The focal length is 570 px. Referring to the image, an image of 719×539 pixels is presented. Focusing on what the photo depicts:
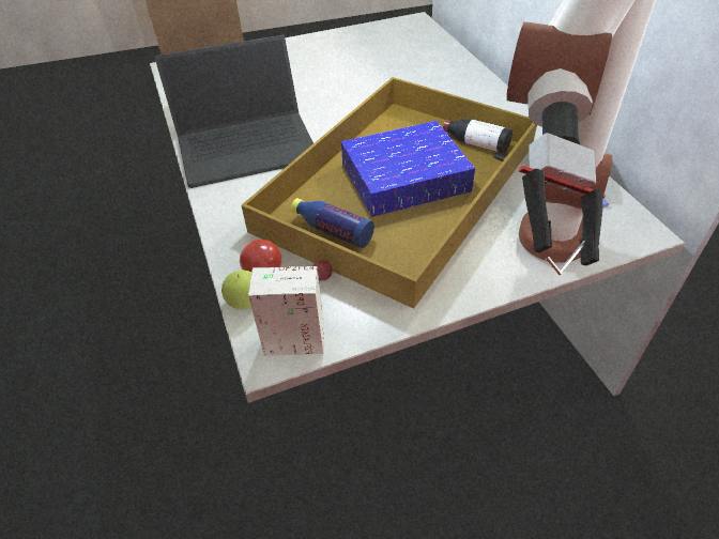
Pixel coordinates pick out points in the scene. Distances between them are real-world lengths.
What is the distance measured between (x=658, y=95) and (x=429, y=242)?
555 mm

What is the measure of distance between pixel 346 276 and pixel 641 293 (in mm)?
757

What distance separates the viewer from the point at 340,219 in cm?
113.7

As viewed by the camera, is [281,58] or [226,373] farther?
[226,373]

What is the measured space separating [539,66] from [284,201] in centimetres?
67.2

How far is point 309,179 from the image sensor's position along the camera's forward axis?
4.326 feet

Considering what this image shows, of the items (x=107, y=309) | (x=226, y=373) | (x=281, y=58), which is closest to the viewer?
(x=281, y=58)

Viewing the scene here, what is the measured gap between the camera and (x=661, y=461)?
1460 millimetres

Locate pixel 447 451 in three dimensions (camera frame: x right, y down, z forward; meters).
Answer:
(0.233, 0.482, 1.499)

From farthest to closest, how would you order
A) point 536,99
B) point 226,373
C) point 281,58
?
point 226,373 > point 281,58 > point 536,99

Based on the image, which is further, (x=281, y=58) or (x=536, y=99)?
(x=281, y=58)

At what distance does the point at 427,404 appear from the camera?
1596mm

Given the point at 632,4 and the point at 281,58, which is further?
the point at 281,58

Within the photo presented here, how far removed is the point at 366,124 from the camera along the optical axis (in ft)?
4.765

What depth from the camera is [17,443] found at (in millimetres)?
1561

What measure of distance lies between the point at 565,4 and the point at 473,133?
597 mm

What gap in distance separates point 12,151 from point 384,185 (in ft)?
6.751

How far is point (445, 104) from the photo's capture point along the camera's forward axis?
4.730 feet

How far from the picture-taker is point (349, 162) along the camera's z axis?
4.206 feet

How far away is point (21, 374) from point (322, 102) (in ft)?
3.906

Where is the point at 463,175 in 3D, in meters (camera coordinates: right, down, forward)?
(0.226, -0.203, 1.228)

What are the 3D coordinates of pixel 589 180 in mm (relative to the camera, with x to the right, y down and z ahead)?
(291, -113, 713)

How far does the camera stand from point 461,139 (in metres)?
1.376
